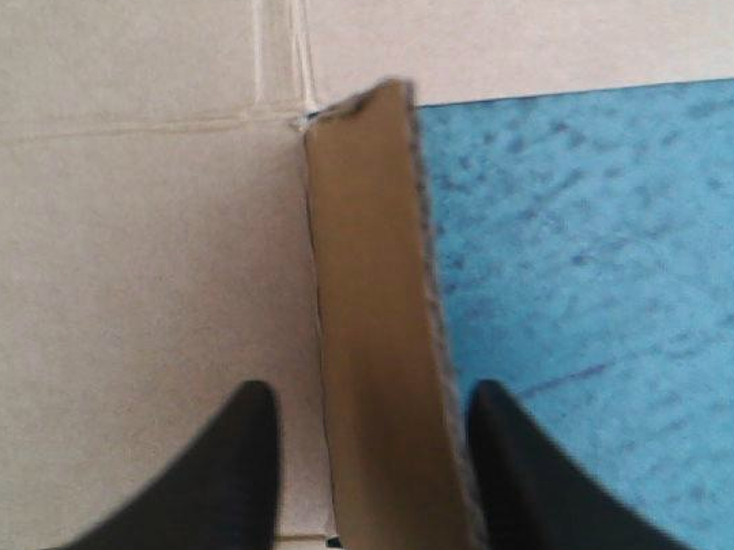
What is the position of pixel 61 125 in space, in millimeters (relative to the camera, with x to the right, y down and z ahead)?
(-70, -35, 155)

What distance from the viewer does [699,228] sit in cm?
15.7

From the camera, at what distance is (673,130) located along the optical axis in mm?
155

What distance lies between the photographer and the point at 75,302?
0.159 m

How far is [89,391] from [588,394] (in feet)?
0.387

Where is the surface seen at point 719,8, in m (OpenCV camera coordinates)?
(0.080, -0.060, 0.152)

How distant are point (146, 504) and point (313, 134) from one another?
3.41 inches

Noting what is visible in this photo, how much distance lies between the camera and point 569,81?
15.4 cm

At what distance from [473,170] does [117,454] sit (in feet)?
0.352

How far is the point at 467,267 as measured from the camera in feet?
0.516

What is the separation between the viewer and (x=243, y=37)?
152mm

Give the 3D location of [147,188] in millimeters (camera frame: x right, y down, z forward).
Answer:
(-51, -20, 157)

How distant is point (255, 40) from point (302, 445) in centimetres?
9.5

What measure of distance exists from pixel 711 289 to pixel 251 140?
11.2cm

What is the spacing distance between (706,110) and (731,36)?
17 mm

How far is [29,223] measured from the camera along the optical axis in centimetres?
15.8

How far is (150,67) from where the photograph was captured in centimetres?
15.3

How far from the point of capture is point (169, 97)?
15.4 centimetres
